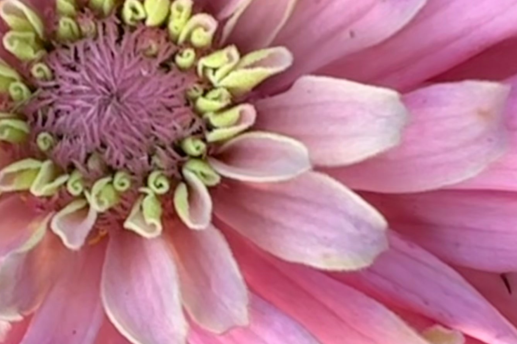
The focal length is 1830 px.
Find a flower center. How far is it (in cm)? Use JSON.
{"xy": [115, 103], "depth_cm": 17.1}
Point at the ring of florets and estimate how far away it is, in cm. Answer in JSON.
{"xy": [116, 98], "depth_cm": 17.1}
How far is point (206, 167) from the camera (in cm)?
16.8
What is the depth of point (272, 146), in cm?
16.1
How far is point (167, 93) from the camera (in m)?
0.17
